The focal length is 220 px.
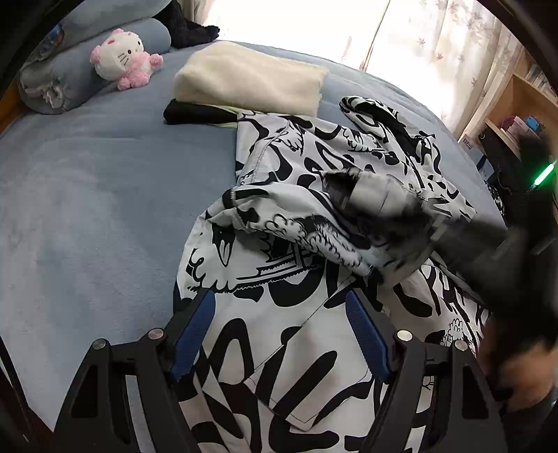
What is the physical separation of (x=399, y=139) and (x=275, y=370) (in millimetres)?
547

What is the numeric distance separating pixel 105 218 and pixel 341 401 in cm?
28.9

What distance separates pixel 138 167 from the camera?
0.232m

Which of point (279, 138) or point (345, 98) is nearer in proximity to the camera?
point (279, 138)

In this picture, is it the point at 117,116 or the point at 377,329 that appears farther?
the point at 117,116

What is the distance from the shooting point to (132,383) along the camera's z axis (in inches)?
4.27

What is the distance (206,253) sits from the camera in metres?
0.171

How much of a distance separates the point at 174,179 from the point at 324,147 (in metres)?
0.221

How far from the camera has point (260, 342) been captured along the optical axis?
155mm

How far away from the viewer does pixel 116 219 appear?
0.184 meters

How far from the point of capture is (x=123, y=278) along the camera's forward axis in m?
0.156

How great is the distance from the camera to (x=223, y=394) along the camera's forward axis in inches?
4.54

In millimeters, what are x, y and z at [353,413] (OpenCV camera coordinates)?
(60, 143, 120)

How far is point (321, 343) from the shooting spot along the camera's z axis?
0.162m

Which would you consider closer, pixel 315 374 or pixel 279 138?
pixel 315 374

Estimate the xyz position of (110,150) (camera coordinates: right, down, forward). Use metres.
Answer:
(-0.261, -0.132, 0.239)

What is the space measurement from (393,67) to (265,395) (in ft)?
4.948

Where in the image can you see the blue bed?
(87, 194)
